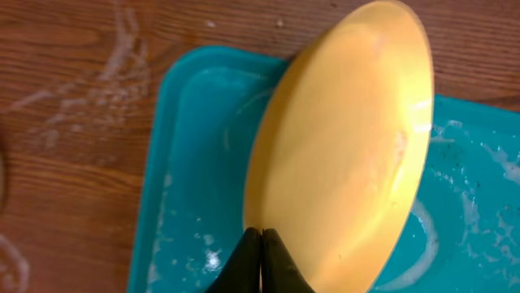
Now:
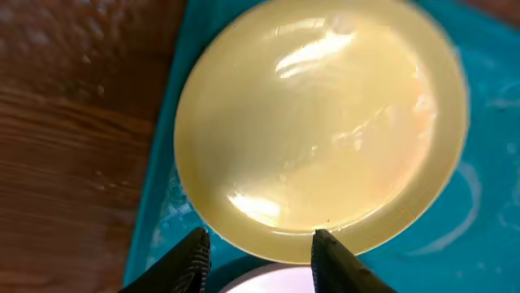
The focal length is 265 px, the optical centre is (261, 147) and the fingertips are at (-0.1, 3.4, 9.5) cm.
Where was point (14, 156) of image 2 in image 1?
[56, 209]
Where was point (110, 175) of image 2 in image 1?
[118, 220]
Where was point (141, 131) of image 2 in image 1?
[139, 185]
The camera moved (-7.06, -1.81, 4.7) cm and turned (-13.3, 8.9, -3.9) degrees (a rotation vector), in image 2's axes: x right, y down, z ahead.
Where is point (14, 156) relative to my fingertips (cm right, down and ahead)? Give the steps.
In image 1: (56, 209)
Lens distortion: small
With the camera's turn undone = (56, 209) rotated by (13.3, -8.9, 3.9) degrees = (-16, 134)
Shift in x = -16 - 14 = -30 px
Pixels from centre = -16 - 261 = -277 px
Depth = (focal length · move right - pixels from centre · move ahead) / shift = (265 · (-7.06) - (-277) · 4.7) / (-30) = (-1870.9 - (-1301.9)) / (-30) = -569 / (-30) = 19.0 cm
Right of the camera ≈ -18.0 cm
Down from the camera ≈ 0.7 cm
Offset = (right, down, depth) - fingertips = (-18.0, 0.7, 19.0) - (-0.1, 3.4, 9.5) = (-17.9, -2.7, 9.5) cm
Between the fingers? no
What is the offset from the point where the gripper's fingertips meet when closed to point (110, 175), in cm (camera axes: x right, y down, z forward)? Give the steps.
In image 1: (118, 220)
Lens distortion: small
With the camera's turn undone = (118, 220) rotated by (13.3, -8.9, 3.9) degrees = (63, 149)
Shift in x = 63 - 110 = -47 px
Pixels from centre = 63 - 261 = -198 px
Depth = (focal length · move right - pixels from centre · move ahead) / shift = (265 · (-7.06) - (-198) · 4.7) / (-47) = (-1870.9 - (-930.6)) / (-47) = -940.3 / (-47) = 20.0 cm
Right of the camera = (x - centre x) · depth / focal length = (110 - 261) · 20.0 / 265 = -11.4 cm
Down from the camera = (y - centre y) · depth / focal length = (175 - 147) · 20.0 / 265 = 2.1 cm
Offset = (right, down, depth) - fingertips = (-11.4, 2.1, 20.0) - (-0.1, 3.4, 9.5) = (-11.3, -1.3, 10.5) cm
Between the fingers? no
